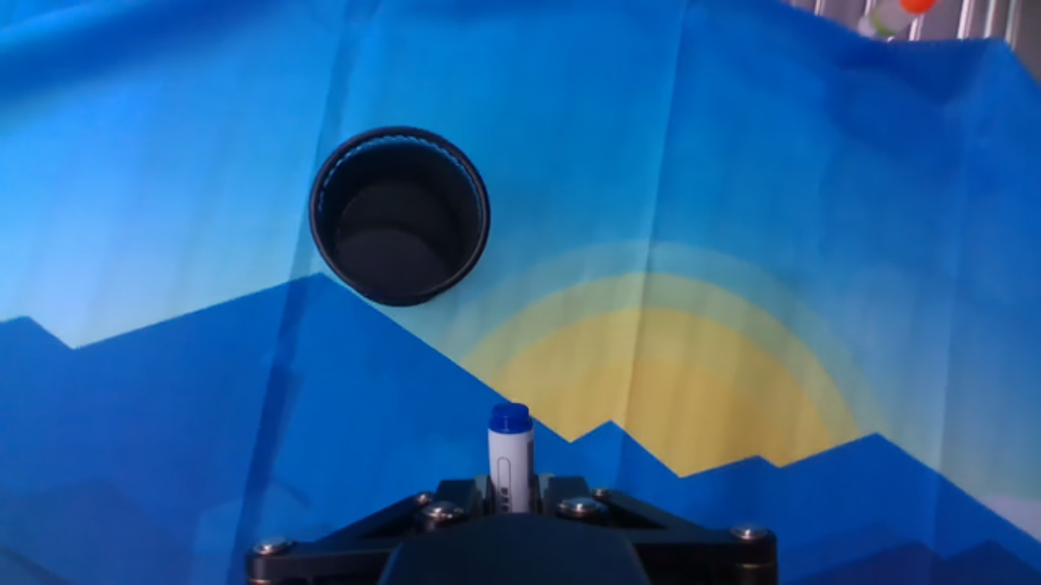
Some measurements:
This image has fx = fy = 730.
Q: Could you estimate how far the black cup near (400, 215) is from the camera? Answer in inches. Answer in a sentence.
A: I'd say 18.0 inches.
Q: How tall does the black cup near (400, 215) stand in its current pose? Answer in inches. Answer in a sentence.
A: It's 3.6 inches tall.
